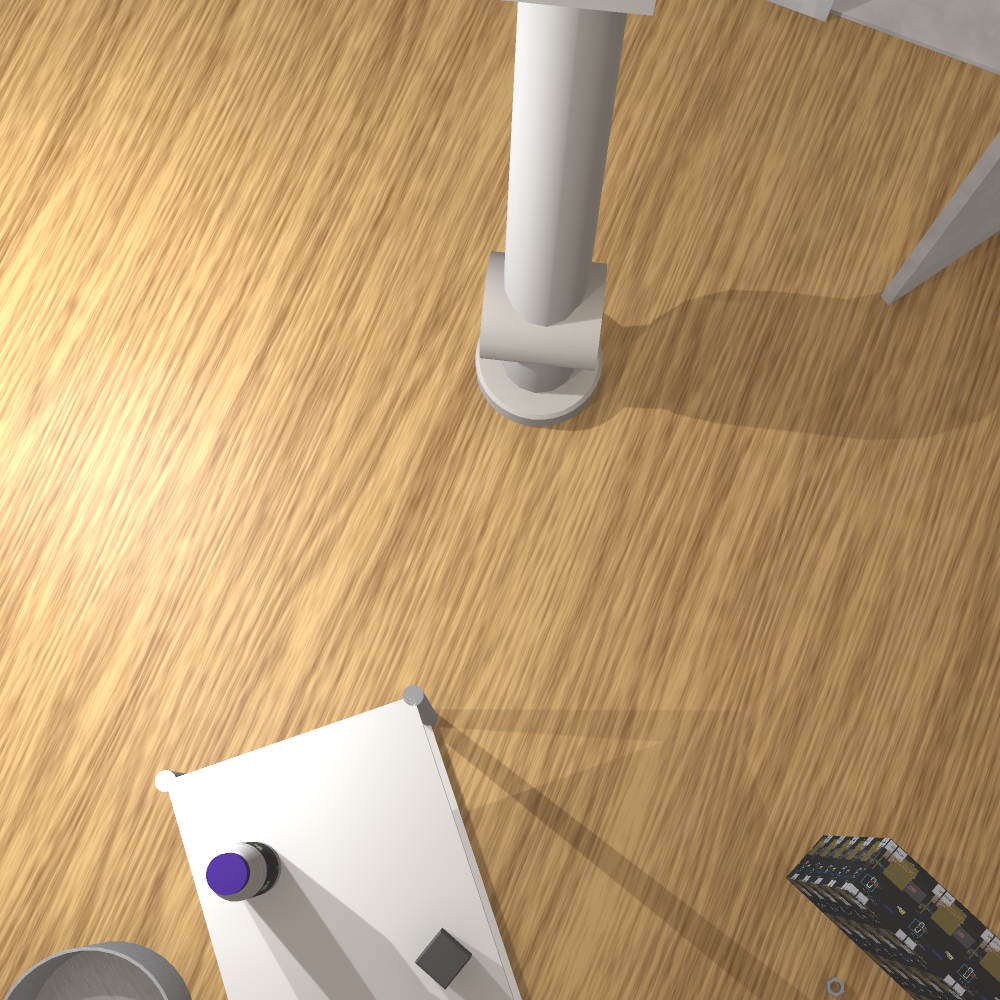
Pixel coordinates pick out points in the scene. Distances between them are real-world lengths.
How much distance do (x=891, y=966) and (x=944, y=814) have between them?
177mm

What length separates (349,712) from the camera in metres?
1.437

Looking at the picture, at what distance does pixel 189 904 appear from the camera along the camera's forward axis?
139.5cm

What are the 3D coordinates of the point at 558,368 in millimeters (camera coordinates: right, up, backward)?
(59, 132, -1411)

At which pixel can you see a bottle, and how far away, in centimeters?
(243, 870), 102.8 centimeters

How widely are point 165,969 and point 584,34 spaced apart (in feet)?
3.074

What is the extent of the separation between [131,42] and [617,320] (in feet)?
2.112

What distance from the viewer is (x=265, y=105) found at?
5.212 feet

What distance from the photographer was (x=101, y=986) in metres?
1.374

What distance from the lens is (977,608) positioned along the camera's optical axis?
1.461 m

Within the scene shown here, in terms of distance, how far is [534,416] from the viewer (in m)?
1.473

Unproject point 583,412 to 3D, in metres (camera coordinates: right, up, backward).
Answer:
(0.090, 0.094, -1.508)

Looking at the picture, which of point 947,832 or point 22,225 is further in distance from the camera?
point 22,225

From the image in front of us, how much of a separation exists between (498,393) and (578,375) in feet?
0.284

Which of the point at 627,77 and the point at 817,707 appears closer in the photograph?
the point at 817,707

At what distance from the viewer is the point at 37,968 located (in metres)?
1.301

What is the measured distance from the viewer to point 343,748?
1.169m

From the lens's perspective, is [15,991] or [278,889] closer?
[278,889]
